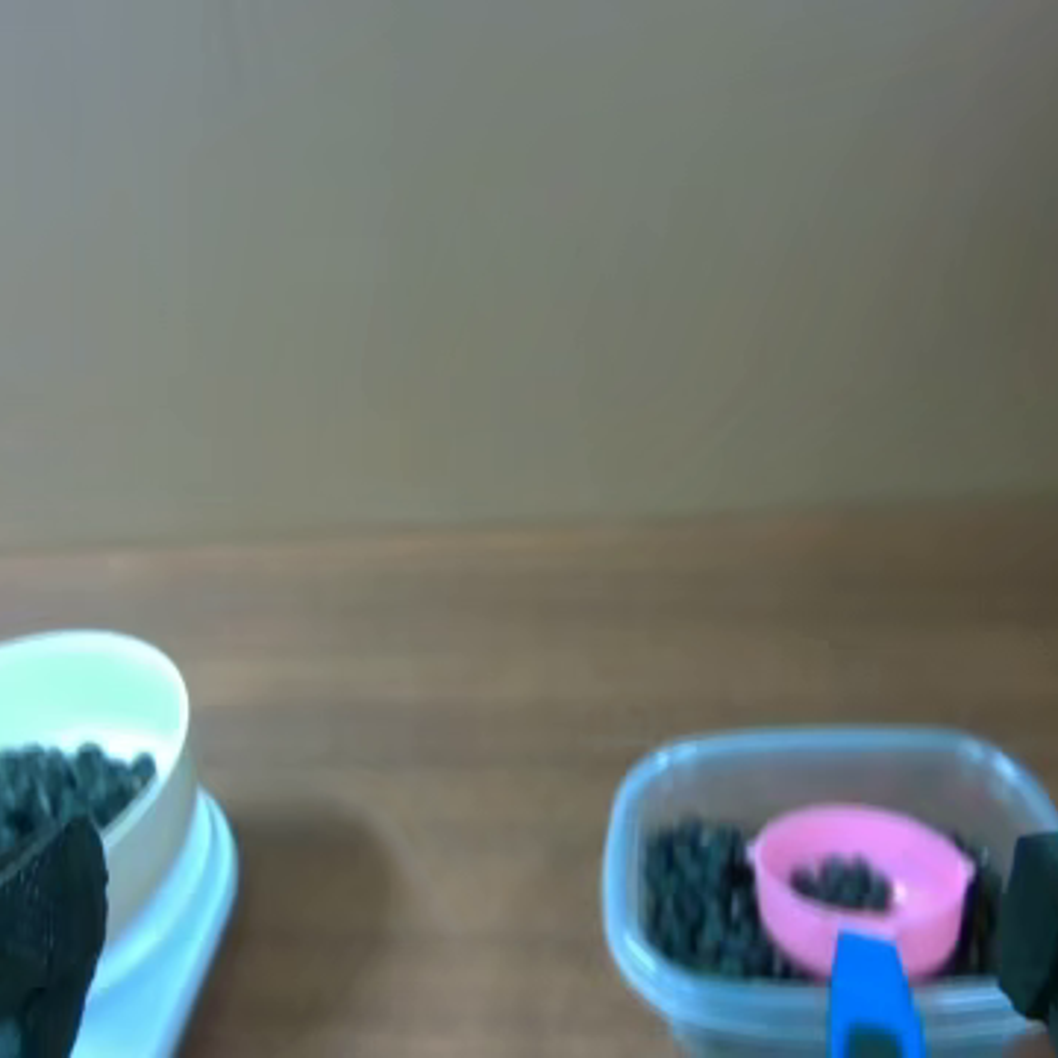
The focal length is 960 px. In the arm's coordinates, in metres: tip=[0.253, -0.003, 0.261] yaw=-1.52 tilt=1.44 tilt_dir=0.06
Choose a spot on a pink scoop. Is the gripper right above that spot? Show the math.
Pink scoop: at (824, 833)
Going straight down, the gripper lands: below the picture
Gap right in the picture ≈ 0.078 m
Gap up in the picture ≈ 0.193 m
Picture right, in the arm's axes = (cos(yaw), sin(yaw)) = (cos(-1.52), sin(-1.52)) = (0.051, -0.999)
Picture up, in the arm's axes = (-sin(yaw), cos(yaw)) = (0.999, 0.051)
Move = gap right × picture right + gap up × picture up = 0.078 × (0.051, -0.999) + 0.193 × (0.999, 0.051) = (0.197, -0.068) m
Target = tip + move = (0.253, -0.003) + (0.197, -0.068) = (0.450, -0.071) m
Distance to move = √(0.197² + (-0.068)²) = 0.208 m
Lined up (within 0.02 m)? 0.208 ≥ 0.02, so no
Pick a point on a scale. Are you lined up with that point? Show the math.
Scale: at (151, 968)
Going straight down, the gripper lands: below the picture
Gap right in the picture ≈ -0.191 m
Gap up in the picture ≈ 0.163 m
Picture right, in the arm's axes = (cos(yaw), sin(yaw)) = (cos(-1.52), sin(-1.52)) = (0.051, -0.999)
Picture up, in the arm's axes = (-sin(yaw), cos(yaw)) = (0.999, 0.051)
Move = gap right × picture right + gap up × picture up = -0.191 × (0.051, -0.999) + 0.163 × (0.999, 0.051) = (0.153, 0.199) m
Target = tip + move = (0.253, -0.003) + (0.153, 0.199) = (0.406, 0.196) m
Distance to move = √(0.153² + 0.199²) = 0.251 m
Lined up (within 0.02 m)? 0.251 ≥ 0.02, so no
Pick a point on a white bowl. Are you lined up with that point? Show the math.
White bowl: at (60, 689)
Going straight down, the gripper lands: below the picture
Gap right in the picture ≈ -0.258 m
Gap up in the picture ≈ 0.272 m
Picture right, in the arm's axes = (cos(yaw), sin(yaw)) = (cos(-1.52), sin(-1.52)) = (0.051, -0.999)
Picture up, in the arm's axes = (-sin(yaw), cos(yaw)) = (0.999, 0.051)
Move = gap right × picture right + gap up × picture up = -0.258 × (0.051, -0.999) + 0.272 × (0.999, 0.051) = (0.259, 0.272) m
Target = tip + move = (0.253, -0.003) + (0.259, 0.272) = (0.512, 0.269) m
Distance to move = √(0.259² + 0.272²) = 0.376 m
Lined up (within 0.02 m)? 0.376 ≥ 0.02, so no
